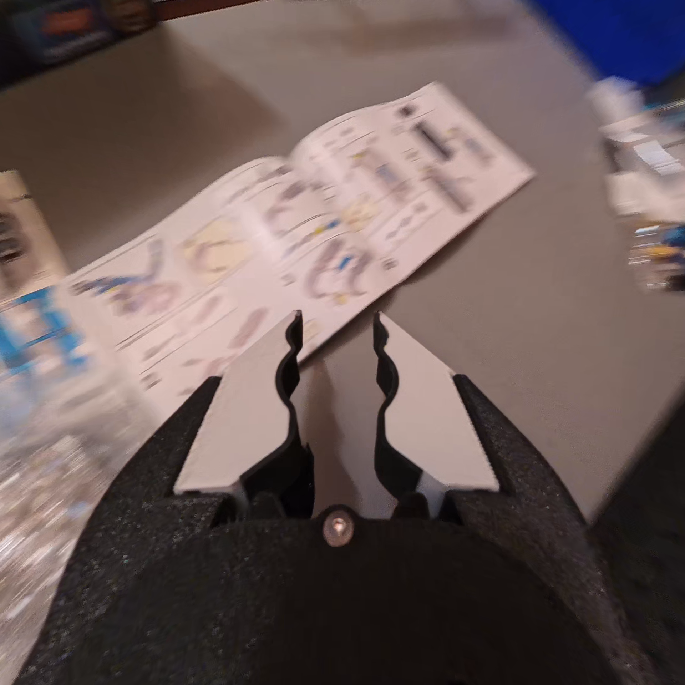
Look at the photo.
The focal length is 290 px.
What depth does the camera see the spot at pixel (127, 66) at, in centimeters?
21.8 cm
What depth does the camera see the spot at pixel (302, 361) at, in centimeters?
18.8 cm
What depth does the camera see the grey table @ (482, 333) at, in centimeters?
22.0 cm
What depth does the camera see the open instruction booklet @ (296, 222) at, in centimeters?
19.7 cm
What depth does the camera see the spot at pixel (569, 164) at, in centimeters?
28.9 cm
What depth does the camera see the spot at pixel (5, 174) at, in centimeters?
18.1 cm
